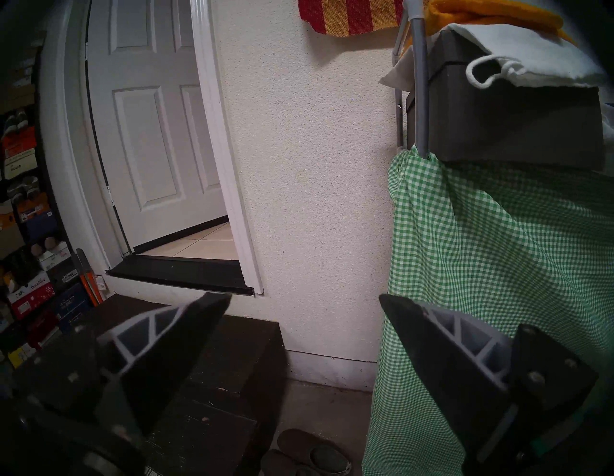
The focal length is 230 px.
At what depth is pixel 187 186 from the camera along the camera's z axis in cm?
126.2

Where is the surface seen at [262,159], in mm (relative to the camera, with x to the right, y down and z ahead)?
(-109, -197, 586)

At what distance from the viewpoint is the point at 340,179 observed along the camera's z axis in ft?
1.807

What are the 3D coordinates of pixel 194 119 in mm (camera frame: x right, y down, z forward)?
(-615, -648, 1217)

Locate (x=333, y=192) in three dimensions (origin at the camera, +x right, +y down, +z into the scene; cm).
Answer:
(6.8, -10.8, 56.8)

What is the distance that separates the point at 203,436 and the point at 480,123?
0.928 meters

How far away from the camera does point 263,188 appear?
0.616 meters

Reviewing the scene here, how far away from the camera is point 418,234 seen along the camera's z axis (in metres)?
0.227

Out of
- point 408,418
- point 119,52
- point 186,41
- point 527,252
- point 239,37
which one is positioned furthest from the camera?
point 186,41

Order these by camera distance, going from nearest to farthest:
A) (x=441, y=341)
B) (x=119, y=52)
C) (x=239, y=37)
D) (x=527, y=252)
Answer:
(x=441, y=341)
(x=527, y=252)
(x=239, y=37)
(x=119, y=52)

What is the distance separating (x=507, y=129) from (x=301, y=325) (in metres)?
0.753

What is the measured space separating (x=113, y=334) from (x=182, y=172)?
53.95 inches

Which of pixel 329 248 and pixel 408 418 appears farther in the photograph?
pixel 329 248

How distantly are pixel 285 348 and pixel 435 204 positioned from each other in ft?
2.663

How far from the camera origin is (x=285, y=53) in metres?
0.477

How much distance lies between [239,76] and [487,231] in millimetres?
597

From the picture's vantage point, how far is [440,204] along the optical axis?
213 millimetres

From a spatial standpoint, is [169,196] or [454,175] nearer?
[454,175]

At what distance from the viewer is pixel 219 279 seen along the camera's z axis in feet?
2.715

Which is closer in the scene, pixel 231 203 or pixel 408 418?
pixel 408 418

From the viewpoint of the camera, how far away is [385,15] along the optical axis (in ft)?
1.267

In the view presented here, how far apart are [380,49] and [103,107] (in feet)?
3.939

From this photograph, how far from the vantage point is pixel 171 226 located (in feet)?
4.051
